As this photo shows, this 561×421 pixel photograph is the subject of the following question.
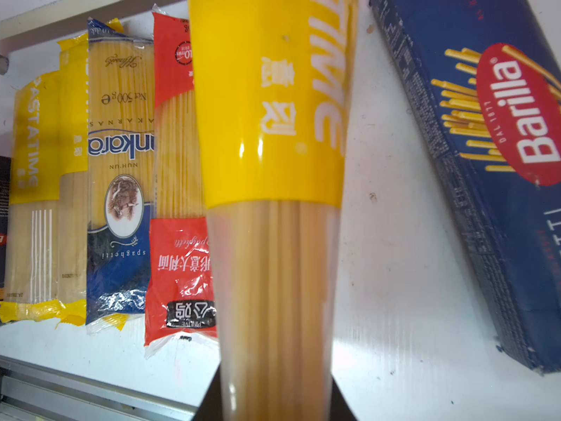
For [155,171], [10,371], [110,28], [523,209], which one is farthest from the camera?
[10,371]

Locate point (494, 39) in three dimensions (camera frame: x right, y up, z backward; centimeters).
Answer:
(13.0, 9.7, -15.1)

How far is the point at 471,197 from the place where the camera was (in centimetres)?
15.6

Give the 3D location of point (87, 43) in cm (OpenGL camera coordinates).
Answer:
(-20.1, 16.3, -23.4)

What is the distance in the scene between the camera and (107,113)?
0.22 meters

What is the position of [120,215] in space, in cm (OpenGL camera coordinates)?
(-15.2, -0.5, -21.6)

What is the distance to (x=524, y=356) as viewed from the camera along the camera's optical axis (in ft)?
0.49

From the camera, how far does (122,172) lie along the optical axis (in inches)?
8.67

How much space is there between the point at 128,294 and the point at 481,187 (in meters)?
0.28

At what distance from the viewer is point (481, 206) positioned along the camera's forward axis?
152 mm

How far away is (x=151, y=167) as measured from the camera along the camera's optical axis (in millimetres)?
223

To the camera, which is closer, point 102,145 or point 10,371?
point 102,145

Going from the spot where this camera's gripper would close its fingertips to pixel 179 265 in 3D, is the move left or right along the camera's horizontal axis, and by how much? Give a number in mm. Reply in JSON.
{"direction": "left", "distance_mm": 79}

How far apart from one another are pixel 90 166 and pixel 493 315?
35.4 centimetres

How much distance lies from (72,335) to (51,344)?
0.04 metres

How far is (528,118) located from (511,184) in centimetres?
3.6

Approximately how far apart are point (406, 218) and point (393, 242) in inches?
0.81

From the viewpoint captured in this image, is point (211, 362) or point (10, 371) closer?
point (211, 362)

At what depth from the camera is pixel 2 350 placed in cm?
28.8

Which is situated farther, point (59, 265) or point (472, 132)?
point (59, 265)

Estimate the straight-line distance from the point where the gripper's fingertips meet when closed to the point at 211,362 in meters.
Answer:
0.17

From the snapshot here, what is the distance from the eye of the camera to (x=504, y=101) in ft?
0.48

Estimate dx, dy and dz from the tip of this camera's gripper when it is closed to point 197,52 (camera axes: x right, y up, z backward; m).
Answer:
(-0.014, 0.087, 0.037)

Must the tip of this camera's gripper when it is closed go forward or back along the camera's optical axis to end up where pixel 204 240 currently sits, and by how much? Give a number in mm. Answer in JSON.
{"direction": "forward", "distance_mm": 99}

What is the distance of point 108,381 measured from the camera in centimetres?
24.7

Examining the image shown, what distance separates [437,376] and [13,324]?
0.47 meters

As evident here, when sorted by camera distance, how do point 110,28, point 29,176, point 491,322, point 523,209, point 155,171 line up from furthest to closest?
point 29,176 > point 110,28 > point 155,171 > point 491,322 > point 523,209
